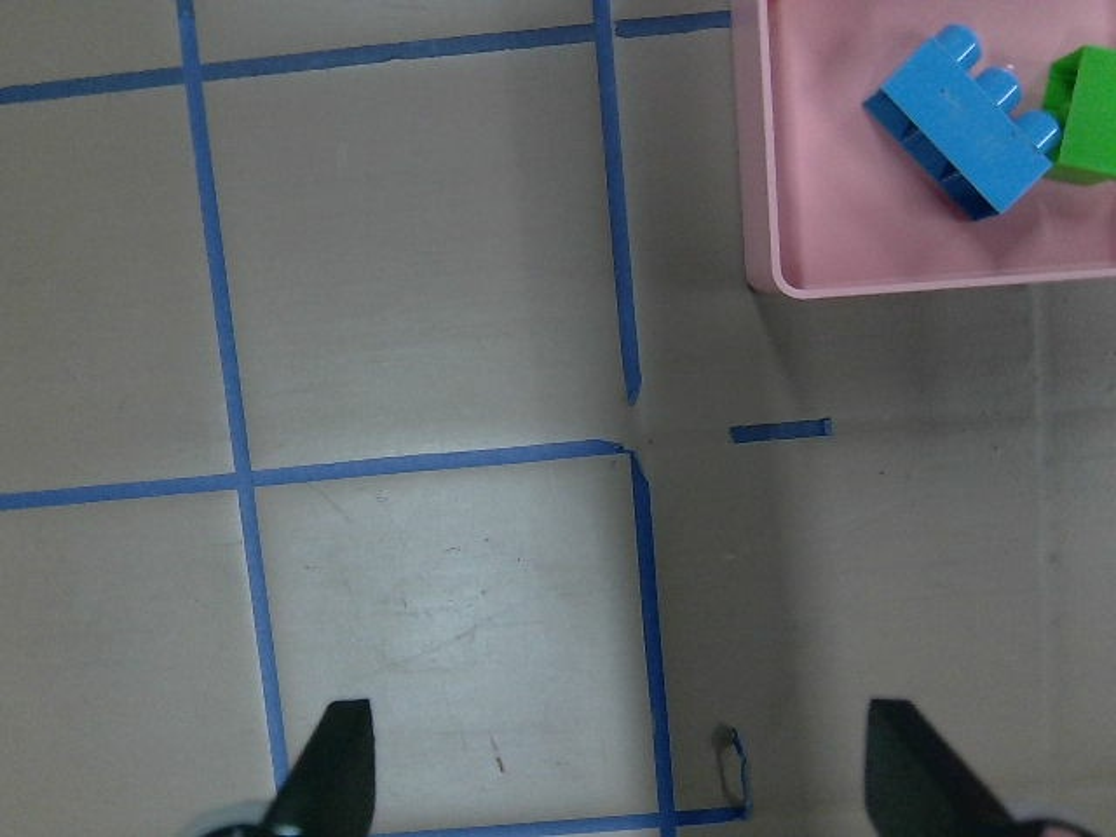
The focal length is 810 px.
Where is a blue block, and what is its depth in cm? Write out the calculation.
Position in the image: (947, 114)
Edges: (909, 60), (1031, 187)
Size in the image = √((1031 − 909)² + (187 − 60)²) = 176 px
Physical size ≈ 9.4 cm
Distance from the camera = focal length × physical size ÷ size in the image = 810 × 9.4 ÷ 176 = 43.3 cm
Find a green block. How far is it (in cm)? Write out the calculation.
Position in the image: (1078, 100)
Edges: (1079, 49), (1079, 182)
Size in the image = 182 − 49 = 133 px
Physical size ≈ 6.9 cm
Distance from the camera = focal length × physical size ÷ size in the image = 810 × 6.9 ÷ 133 = 42.0 cm
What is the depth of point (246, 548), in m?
0.498
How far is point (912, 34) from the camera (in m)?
0.458
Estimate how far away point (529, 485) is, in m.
0.491
